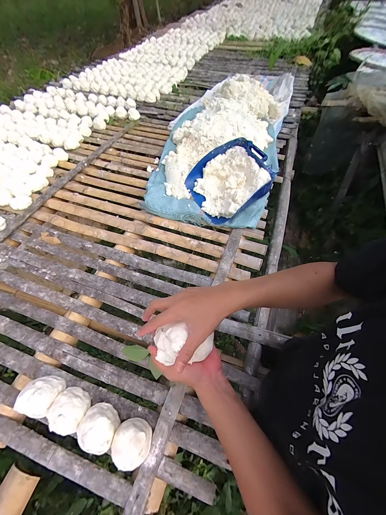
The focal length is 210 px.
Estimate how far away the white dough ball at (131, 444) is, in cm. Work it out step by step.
Opposite edges: (131, 417), (131, 471)
True size ≈ 12.9 cm
Size in pixels = 471 - 417 = 54 px
Distance = focal length × true size / size in pixels = 210 × 12.9 / 54 = 50.2 cm
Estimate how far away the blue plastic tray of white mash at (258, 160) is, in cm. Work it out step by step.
Opposite edges: (195, 202), (265, 153)
True size ≈ 37.6 cm
Size in pixels = √((265 - 195)² + (202 - 153)²) = 85 px
Distance = focal length × true size / size in pixels = 210 × 37.6 / 85 = 92.9 cm
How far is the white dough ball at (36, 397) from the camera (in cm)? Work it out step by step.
Opposite edges: (54, 375), (24, 415)
True size ≈ 13.1 cm
Size in pixels = √((54 - 24)² + (415 - 375)²) = 50 px
Distance = focal length × true size / size in pixels = 210 × 13.1 / 50 = 55.0 cm
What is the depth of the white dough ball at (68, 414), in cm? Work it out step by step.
Opposite edges: (81, 388), (55, 433)
True size ≈ 13.3 cm
Size in pixels = √((81 - 55)² + (433 - 388)²) = 52 px
Distance = focal length × true size / size in pixels = 210 × 13.3 / 52 = 53.7 cm
